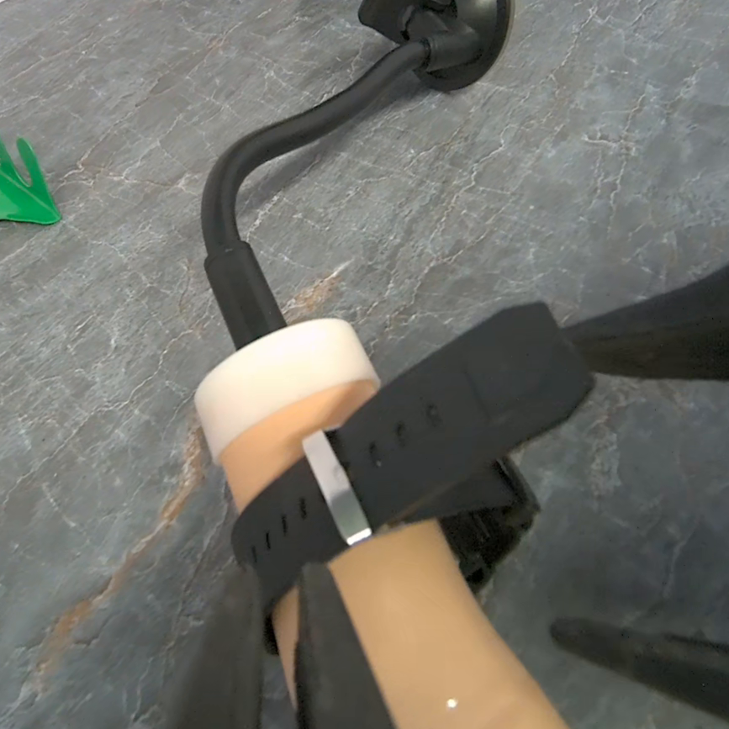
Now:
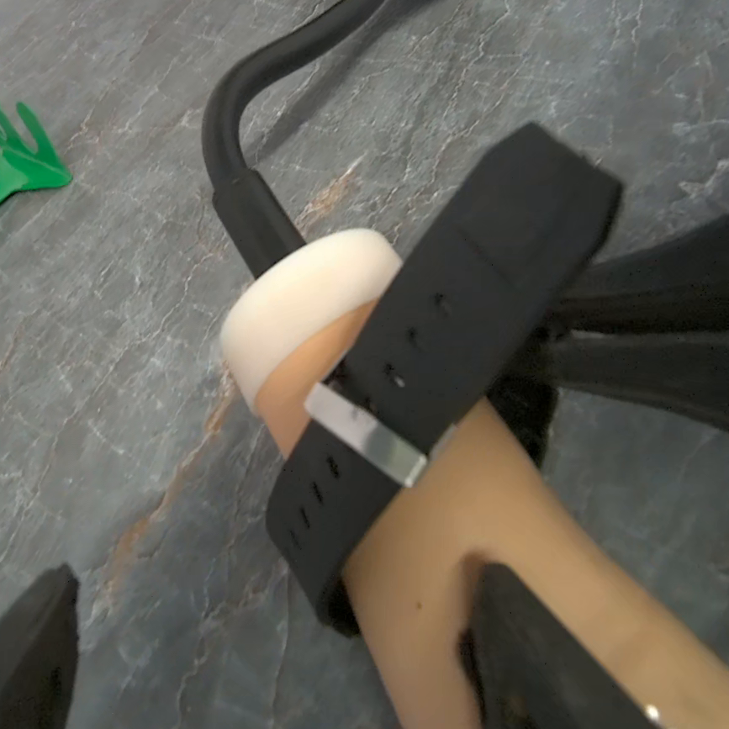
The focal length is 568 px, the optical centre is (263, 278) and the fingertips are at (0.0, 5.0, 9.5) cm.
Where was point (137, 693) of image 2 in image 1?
out of view
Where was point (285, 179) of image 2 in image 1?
[272, 268]
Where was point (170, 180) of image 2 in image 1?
[159, 243]
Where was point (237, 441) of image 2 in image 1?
[191, 536]
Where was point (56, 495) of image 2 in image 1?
out of view
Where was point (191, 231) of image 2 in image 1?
[173, 302]
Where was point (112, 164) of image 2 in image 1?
[103, 212]
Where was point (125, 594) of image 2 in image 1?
[57, 680]
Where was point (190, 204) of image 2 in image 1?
[175, 273]
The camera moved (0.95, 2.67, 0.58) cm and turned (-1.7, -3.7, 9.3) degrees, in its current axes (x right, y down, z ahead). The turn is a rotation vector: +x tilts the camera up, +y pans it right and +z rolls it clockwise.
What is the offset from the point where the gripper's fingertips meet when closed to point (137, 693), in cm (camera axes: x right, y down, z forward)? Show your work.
Match in image 1: out of view, so can't triangulate
Depth ≈ 15.7 cm
Right of the camera ≈ -3.5 cm
Down from the camera ≈ 10.8 cm
From the fingertips = (right, down, depth) - fingertips = (-3.5, 10.8, 15.7) - (0.0, 5.0, 9.5) = (-3.5, 5.8, 6.2) cm
Between the fingers? no
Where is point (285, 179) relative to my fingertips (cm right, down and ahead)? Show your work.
Match in image 1: (272, 268)
Lens distortion: small, but non-square pixels can throw off triangulation
Depth ≈ 24.7 cm
Right of the camera ≈ 1.0 cm
Down from the camera ≈ -4.0 cm
From the fingertips = (right, down, depth) - fingertips = (1.0, -4.0, 24.7) - (0.0, 5.0, 9.5) = (1.0, -9.0, 15.2) cm
Between the fingers? no
